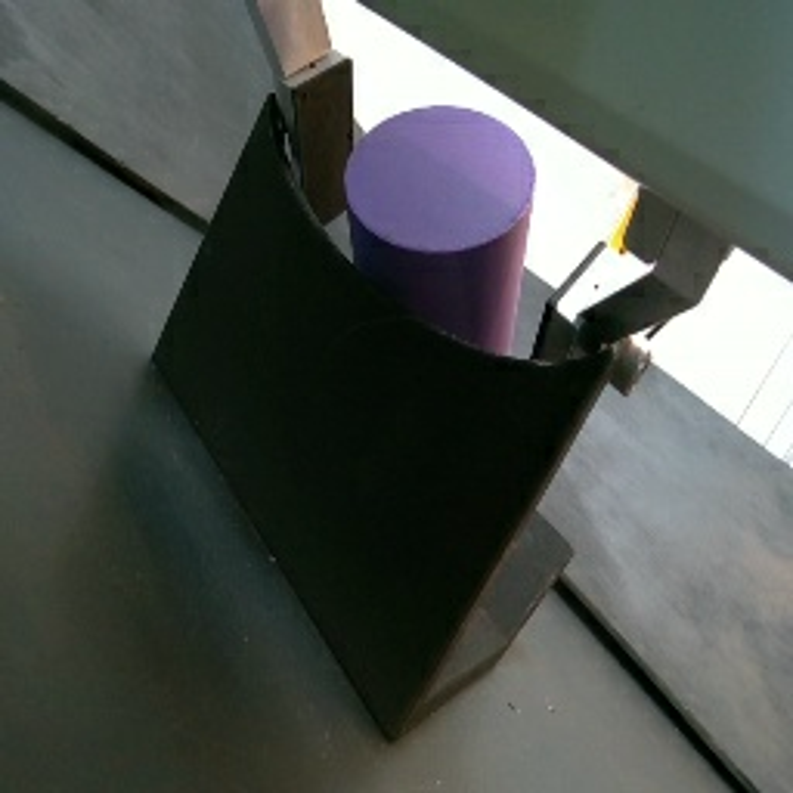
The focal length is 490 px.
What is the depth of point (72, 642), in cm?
7.1
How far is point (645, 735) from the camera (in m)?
0.21
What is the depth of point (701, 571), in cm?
30.3
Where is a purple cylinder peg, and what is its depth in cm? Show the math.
Location: (438, 199)
Edge pixels: (350, 212), (524, 236)
Size in pixels = sqrt((524 - 350)^2 + (236 - 212)^2) = 176 px
True size: about 4.3 cm
Depth = focal length * true size / size in pixels = 490 * 4.3 / 176 = 12.0 cm
